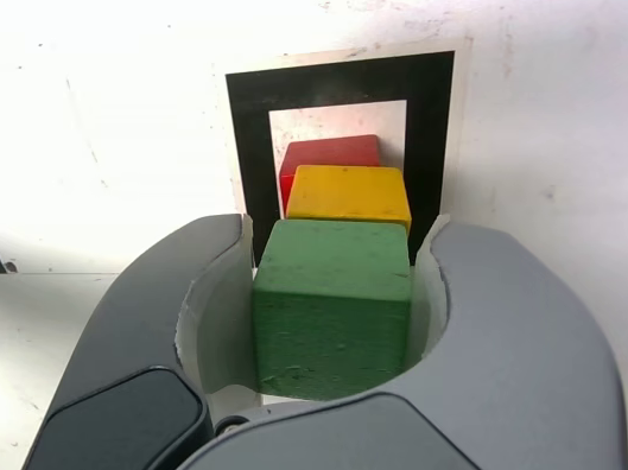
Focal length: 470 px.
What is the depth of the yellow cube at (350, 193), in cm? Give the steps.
True span ≈ 4.0 cm
Opposite edges: (292, 187), (407, 200)
Apparent span = sqrt((407 - 292)^2 + (200 - 187)^2) = 116 px
Distance = focal length * true span / apparent span = 470 * 4.0 / 116 = 16.2 cm
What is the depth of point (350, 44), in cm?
19.4
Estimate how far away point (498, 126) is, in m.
0.20
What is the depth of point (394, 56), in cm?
19.3
